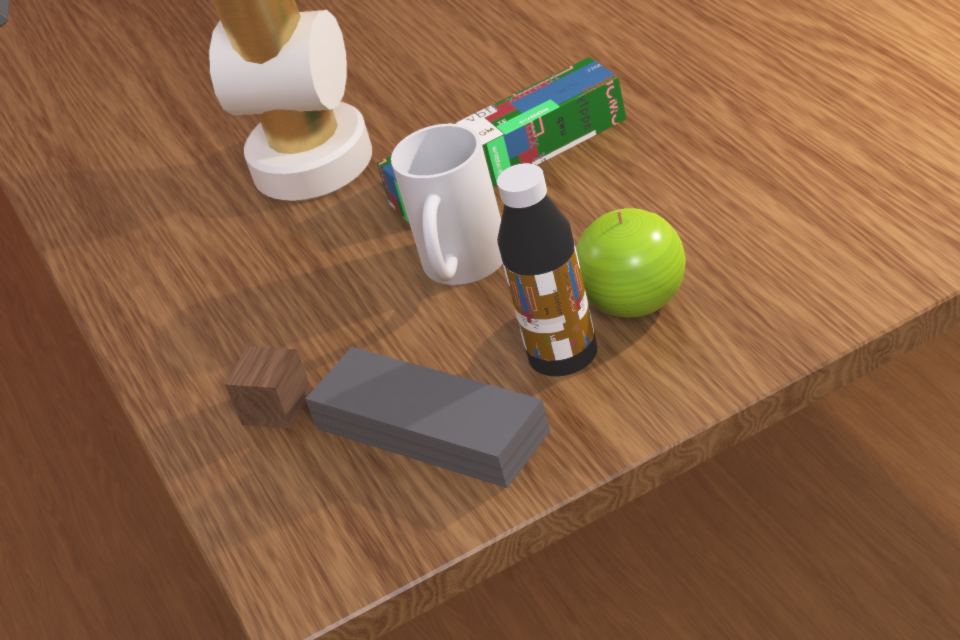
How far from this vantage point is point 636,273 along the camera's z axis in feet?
3.827

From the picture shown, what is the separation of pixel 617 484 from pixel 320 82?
0.438 meters

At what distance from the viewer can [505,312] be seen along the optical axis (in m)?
1.249

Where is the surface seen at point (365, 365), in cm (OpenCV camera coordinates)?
(-7.9, 3.1, 119.1)

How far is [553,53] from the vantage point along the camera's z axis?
4.933 ft

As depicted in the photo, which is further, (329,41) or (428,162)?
(329,41)

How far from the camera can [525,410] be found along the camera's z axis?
1122mm

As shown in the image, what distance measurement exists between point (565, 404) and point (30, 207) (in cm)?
57.8

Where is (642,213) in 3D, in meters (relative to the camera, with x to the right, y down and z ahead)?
(0.112, -0.073, 1.190)

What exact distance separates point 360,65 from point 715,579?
0.818 meters

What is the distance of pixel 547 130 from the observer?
1368mm

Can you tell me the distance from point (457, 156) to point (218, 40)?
0.227 meters

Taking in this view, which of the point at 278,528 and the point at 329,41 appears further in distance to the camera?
the point at 329,41

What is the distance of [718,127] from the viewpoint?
1367 mm

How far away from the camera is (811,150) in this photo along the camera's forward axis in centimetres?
131.8

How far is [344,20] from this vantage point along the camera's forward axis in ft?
5.340

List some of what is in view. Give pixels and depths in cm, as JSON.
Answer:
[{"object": "bottle", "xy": [543, 275], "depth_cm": 112.7}, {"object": "block", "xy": [268, 387], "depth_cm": 117.9}]
